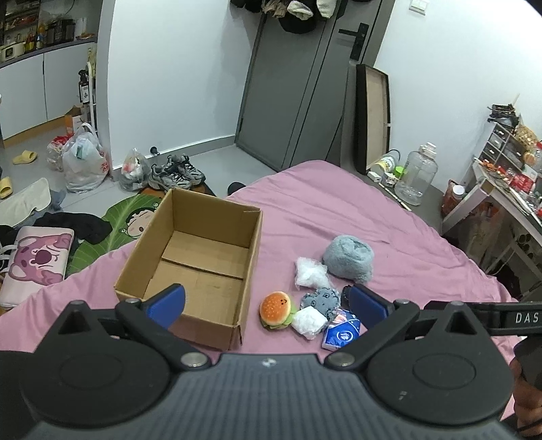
<question>Would the white wad at x=308, y=322 go between two walls 9 cm apart?
A: No
B: Yes</question>
<answer>B</answer>
<question>What's the length of the vector from the blue tissue pack at x=340, y=333 to the fluffy grey-blue ball at x=349, y=259?
A: 8.1 cm
B: 5.1 cm
C: 12.8 cm</question>
<answer>C</answer>
<question>What depth would a depth sensor at the camera report for the grey plush at x=322, y=300?
A: 37.5 cm
B: 145.7 cm
C: 73.9 cm
D: 287.4 cm</question>
<answer>A</answer>
